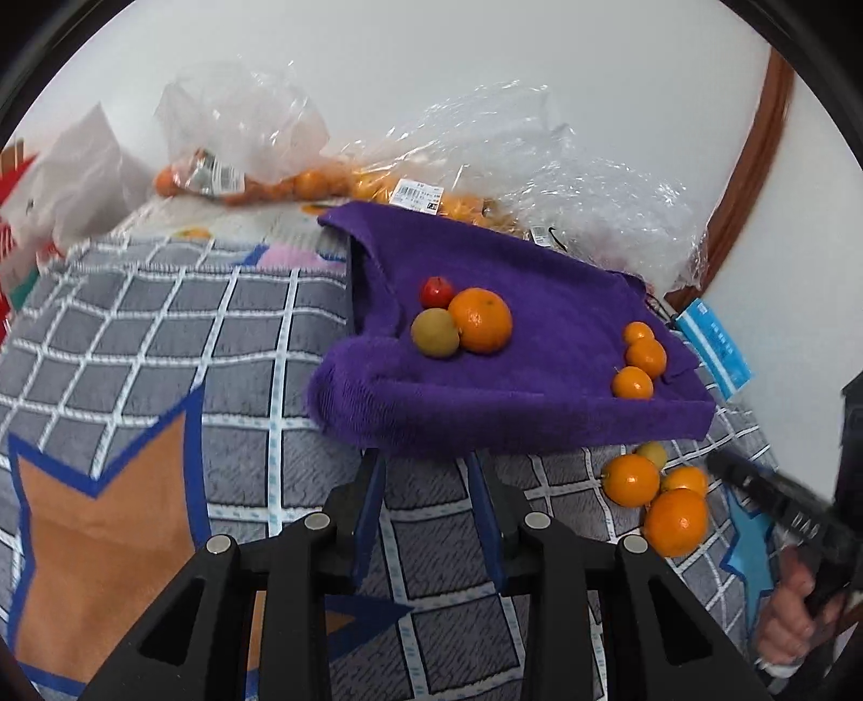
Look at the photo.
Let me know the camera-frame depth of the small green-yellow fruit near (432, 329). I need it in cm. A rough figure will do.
18 cm.

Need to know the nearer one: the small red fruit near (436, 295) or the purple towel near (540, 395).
The purple towel.

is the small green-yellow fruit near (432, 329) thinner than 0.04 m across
Yep.

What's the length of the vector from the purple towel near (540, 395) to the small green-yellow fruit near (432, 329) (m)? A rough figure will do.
0.07 m.

